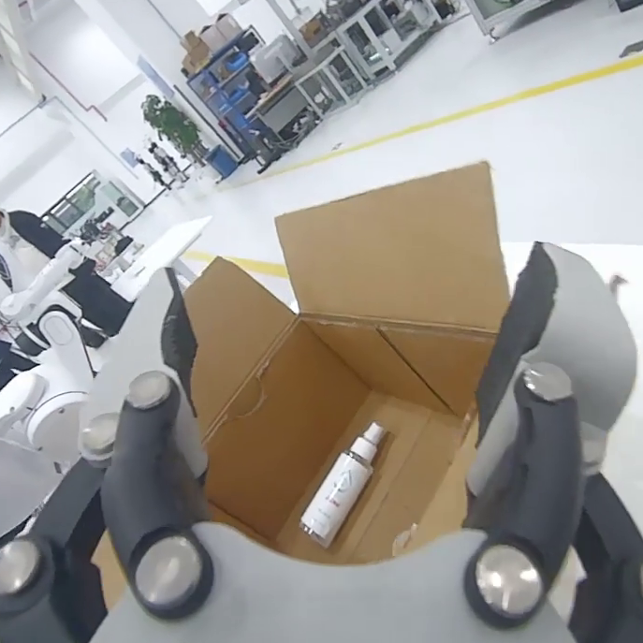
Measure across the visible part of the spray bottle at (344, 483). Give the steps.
Physical span ≈ 13.5 cm
Edge pixels: (311, 537), (380, 425)
Apparent span = √((380 - 311)² + (537 - 425)²) = 132 px
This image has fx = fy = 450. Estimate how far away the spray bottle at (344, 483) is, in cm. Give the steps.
Depth = focal length × physical span / apparent span = 450 × 13.5 / 132 = 46.0 cm
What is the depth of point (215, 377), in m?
0.475
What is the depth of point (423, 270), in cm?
34.2
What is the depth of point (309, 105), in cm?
585.7
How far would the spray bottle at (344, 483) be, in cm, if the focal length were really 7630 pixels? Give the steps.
Depth = focal length × physical span / apparent span = 7630 × 13.5 / 132 = 780.3 cm
